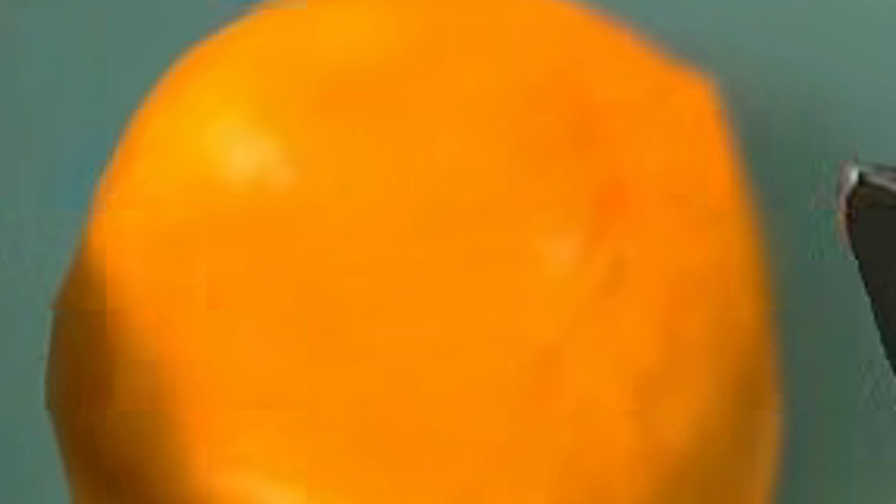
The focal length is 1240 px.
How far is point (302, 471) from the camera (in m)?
0.08
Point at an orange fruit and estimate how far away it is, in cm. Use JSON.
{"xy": [415, 380], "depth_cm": 8.2}
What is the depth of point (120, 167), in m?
0.10
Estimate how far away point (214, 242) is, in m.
0.09
